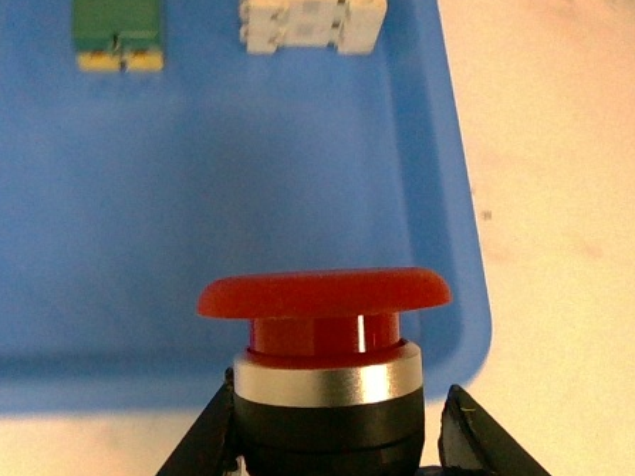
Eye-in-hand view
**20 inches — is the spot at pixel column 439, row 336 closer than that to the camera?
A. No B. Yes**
B

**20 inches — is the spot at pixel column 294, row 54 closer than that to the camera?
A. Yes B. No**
A

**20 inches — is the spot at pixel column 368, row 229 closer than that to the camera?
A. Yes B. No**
A

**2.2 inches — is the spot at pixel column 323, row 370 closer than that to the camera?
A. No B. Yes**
A

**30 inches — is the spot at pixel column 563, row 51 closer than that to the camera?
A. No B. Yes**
B

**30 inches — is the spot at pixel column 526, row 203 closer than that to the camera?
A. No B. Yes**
B

